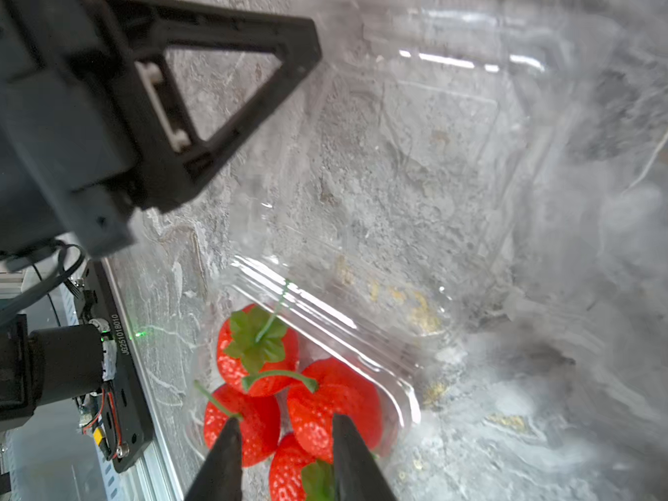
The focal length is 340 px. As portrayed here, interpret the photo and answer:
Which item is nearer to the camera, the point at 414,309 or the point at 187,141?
the point at 187,141

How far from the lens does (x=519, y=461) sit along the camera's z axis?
0.133 meters

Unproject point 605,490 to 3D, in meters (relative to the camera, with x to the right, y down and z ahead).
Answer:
(0.086, 0.071, 0.121)

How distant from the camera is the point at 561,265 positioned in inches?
5.08

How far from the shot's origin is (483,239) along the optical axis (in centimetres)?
14.2

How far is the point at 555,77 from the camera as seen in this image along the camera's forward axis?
132mm

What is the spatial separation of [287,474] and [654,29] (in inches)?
8.11

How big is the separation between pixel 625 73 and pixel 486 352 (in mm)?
99

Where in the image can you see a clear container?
(350, 320)

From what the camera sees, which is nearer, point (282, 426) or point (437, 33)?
point (437, 33)

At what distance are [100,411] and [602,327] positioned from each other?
371 mm

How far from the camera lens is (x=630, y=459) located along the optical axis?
11.9cm

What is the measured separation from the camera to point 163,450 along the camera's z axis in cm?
25.8

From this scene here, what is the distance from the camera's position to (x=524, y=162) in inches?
5.36

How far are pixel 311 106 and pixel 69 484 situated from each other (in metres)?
0.479

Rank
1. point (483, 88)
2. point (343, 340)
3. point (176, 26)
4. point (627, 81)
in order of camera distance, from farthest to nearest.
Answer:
point (343, 340), point (483, 88), point (627, 81), point (176, 26)

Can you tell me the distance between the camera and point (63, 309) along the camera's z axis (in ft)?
1.283

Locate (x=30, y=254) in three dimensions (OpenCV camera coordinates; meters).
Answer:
(-0.114, 0.001, 0.111)
